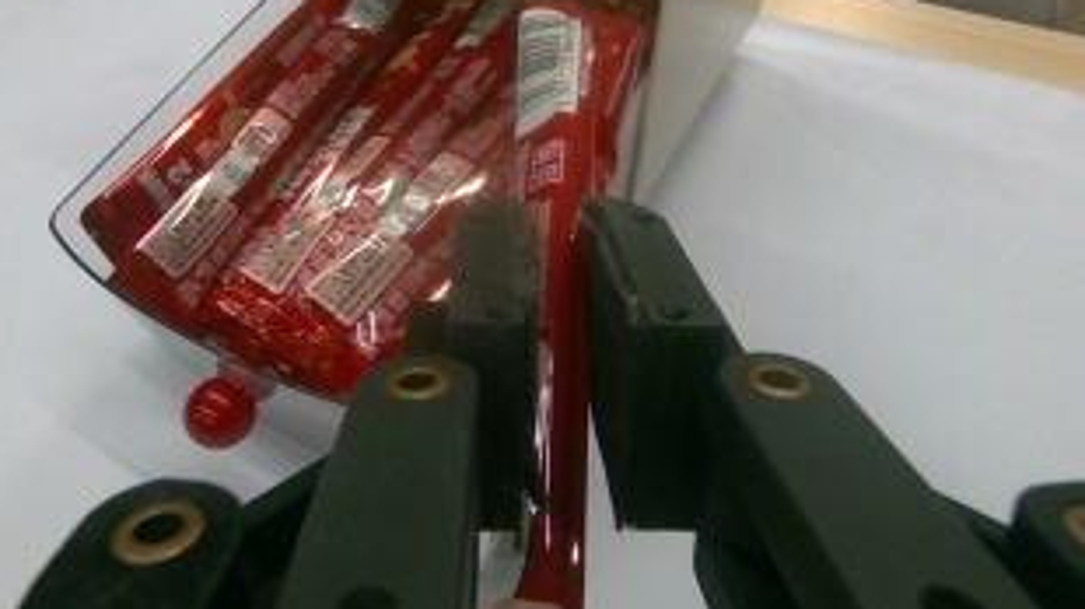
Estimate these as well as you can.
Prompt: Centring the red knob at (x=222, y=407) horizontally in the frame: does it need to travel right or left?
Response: Right.

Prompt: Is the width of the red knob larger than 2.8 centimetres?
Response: No.

